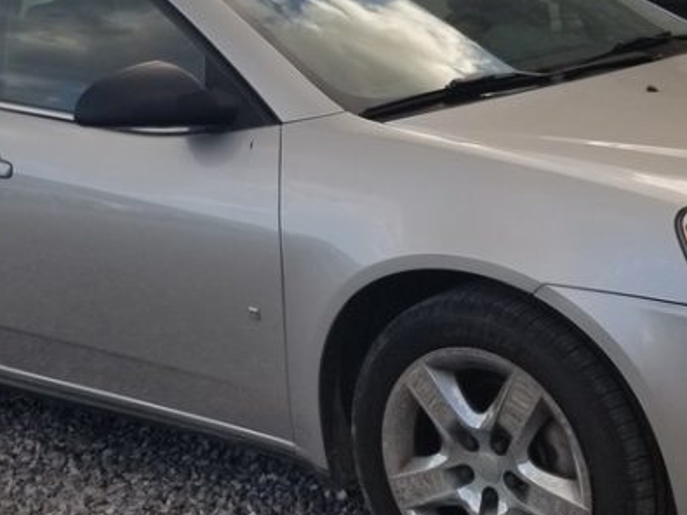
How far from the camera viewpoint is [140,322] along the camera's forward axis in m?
3.33

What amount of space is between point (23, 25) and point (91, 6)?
29cm

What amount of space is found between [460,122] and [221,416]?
3.08ft

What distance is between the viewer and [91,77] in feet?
11.5

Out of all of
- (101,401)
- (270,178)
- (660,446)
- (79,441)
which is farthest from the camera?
(79,441)

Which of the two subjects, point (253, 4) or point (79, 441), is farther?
point (79, 441)

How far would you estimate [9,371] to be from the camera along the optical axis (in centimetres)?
382

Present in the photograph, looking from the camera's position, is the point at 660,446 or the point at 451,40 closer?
the point at 660,446

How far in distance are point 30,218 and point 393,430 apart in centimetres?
122

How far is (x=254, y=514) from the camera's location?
354cm

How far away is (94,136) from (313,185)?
74cm

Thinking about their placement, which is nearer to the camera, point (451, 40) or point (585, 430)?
point (585, 430)

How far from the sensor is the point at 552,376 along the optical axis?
2529 mm

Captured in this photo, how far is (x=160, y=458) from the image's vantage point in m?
3.98

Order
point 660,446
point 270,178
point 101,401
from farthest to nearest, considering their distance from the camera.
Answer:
point 101,401
point 270,178
point 660,446

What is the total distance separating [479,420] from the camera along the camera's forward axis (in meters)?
2.70

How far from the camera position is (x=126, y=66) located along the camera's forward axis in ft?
11.2

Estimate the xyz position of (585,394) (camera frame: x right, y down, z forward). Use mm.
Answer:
(456, 258, 2487)

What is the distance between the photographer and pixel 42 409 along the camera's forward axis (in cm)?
456

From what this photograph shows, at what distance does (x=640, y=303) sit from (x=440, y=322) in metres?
0.45

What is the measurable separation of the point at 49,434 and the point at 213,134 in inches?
61.8

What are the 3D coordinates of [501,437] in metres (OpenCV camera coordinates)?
(0.32, 0.37, 2.70)

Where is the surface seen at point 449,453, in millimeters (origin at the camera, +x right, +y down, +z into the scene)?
(223, 410, 2785)
